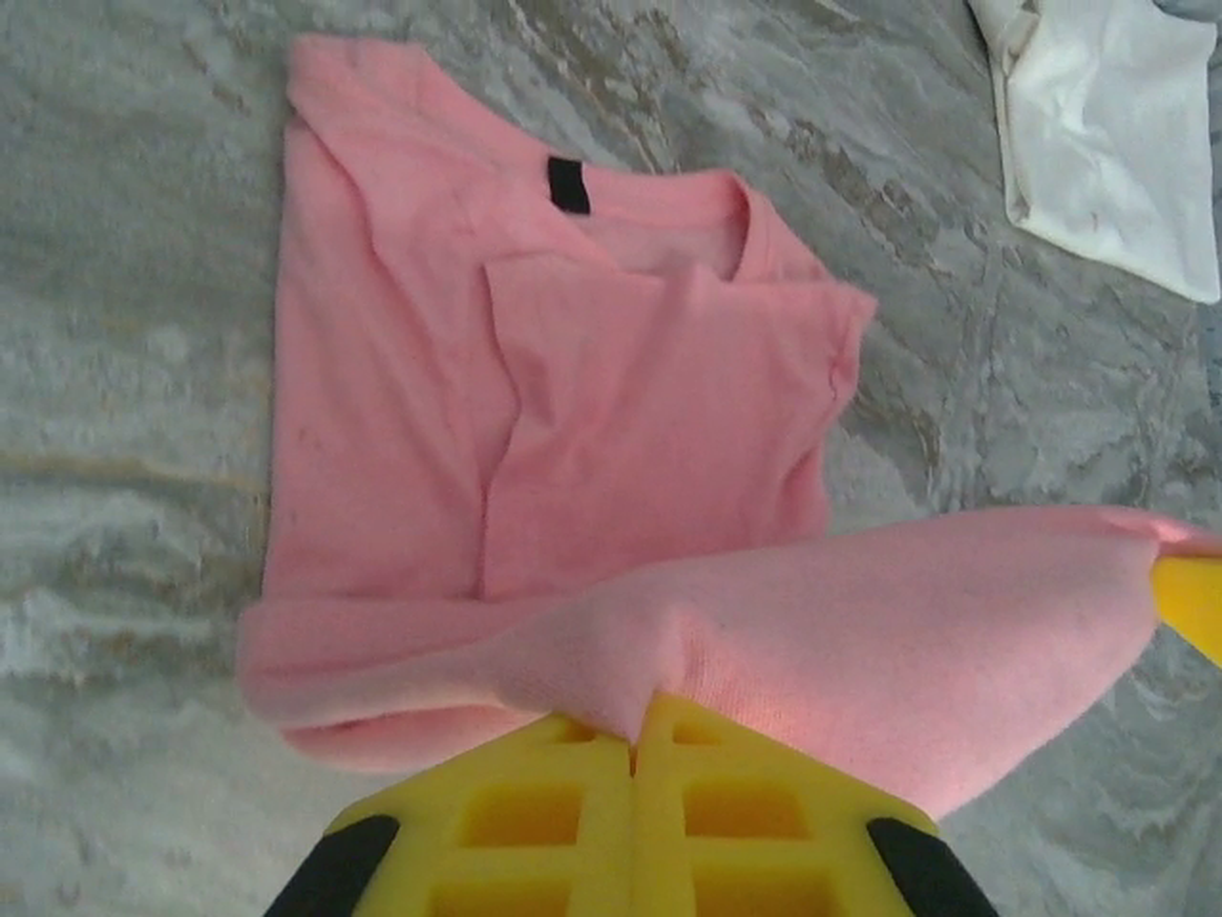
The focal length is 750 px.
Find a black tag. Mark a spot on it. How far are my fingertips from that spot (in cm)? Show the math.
Where the fingertips would meet: pixel (630, 741), depth ≈ 9.3 cm
Black tag: pixel (566, 182), depth ≈ 29.4 cm
Ahead = object depth − fingertip depth = 29.4 − 9.3 = 20.1 cm
Right of the fingertips ≈ -2.3 cm
Down from the fingertips ≈ -14.4 cm
Straight-line distance = √(ahead² + right² + down²) = √(20.1² + (-2.3)² + (-14.4)²) = 24.8 cm
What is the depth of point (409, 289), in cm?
25.5
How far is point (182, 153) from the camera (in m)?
0.223
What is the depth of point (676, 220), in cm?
32.5
